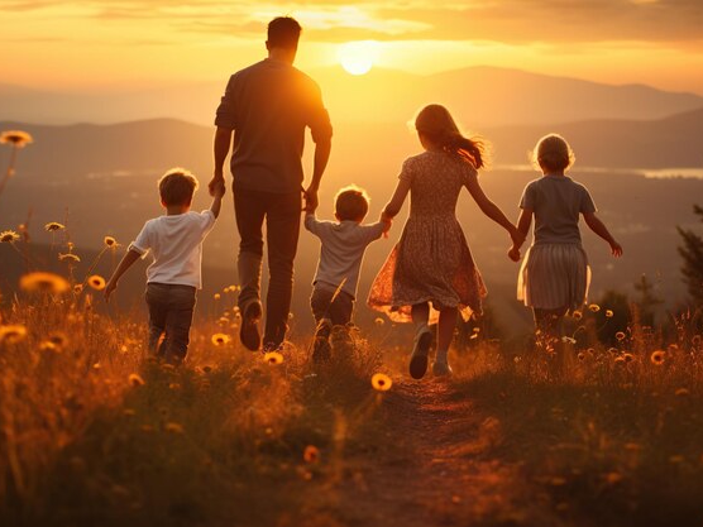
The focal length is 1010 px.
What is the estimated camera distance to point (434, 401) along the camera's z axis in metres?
7.43

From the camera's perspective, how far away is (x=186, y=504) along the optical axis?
418cm

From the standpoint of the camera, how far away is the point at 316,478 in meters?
4.69

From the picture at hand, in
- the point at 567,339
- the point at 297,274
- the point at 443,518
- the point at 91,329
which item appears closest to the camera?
the point at 443,518

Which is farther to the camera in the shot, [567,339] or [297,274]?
[297,274]

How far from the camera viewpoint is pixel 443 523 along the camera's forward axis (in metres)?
4.24

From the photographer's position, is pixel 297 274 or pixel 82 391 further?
pixel 297 274

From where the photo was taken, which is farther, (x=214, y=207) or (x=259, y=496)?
(x=214, y=207)

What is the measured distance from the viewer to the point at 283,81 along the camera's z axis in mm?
7832

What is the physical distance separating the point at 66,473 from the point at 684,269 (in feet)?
216

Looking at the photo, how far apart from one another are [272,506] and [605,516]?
143cm

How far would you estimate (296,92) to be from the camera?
785 centimetres

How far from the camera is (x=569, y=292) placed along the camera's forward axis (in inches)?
329

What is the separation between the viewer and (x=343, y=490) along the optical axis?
4.56 m

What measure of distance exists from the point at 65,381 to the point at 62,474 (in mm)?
624

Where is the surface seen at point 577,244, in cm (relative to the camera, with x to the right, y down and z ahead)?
(187, -16, 837)

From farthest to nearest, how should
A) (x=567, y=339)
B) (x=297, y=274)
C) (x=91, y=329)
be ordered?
(x=297, y=274) > (x=567, y=339) > (x=91, y=329)

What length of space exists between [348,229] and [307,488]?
3649 millimetres

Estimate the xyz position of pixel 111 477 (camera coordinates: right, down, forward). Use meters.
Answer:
(-1.00, 0.89, 4.21)

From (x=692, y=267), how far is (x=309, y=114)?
64.0 metres

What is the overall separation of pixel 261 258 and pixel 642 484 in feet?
14.0

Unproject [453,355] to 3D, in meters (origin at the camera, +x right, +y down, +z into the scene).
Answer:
(1.08, 0.98, 10.73)

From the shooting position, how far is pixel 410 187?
26.9 ft
